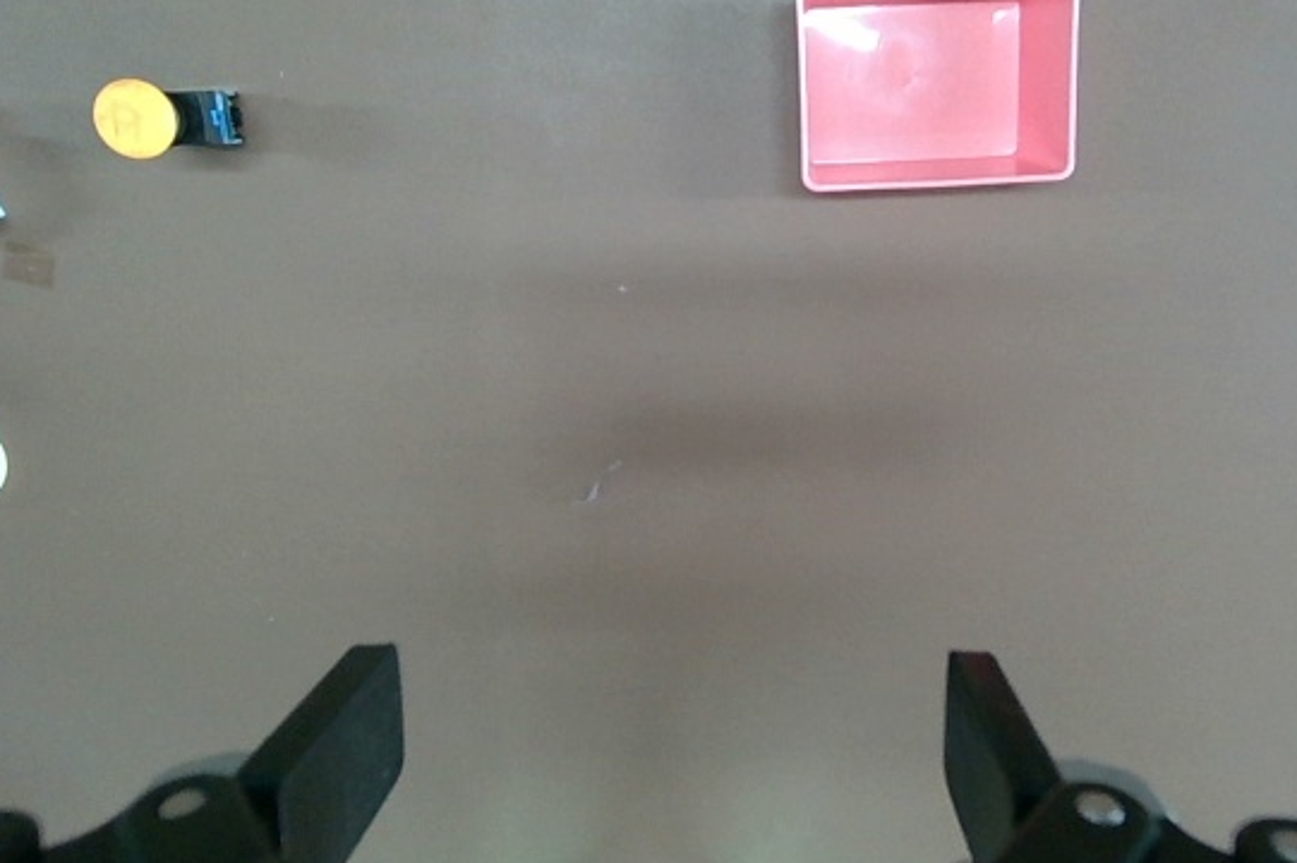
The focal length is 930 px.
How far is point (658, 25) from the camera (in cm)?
52.9
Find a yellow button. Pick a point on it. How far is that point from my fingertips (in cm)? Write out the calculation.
Where the fingertips would meet: pixel (683, 674), depth ≈ 16.4 cm
Yellow button: pixel (133, 111), depth ≈ 45.8 cm
Forward = object depth - fingertip depth = 45.8 - 16.4 = 29.4 cm
Right of the fingertips ≈ -29.4 cm
Down from the fingertips ≈ -17.2 cm
Straight-line distance = √(forward² + right² + down²) = √(29.4² + (-29.4)² + (-17.2)²) = 45.0 cm
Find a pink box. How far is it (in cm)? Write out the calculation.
Pixel: (938, 70)
Opposite edges: (801, 83), (1074, 72)
Size in pixels = √((1074 - 801)² + (83 - 72)²) = 273 px
Real size ≈ 15.0 cm
Depth = focal length × real size / size in pixels = 930 × 15.0 / 273 = 51.1 cm
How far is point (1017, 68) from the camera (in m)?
0.540
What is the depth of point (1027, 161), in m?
0.539
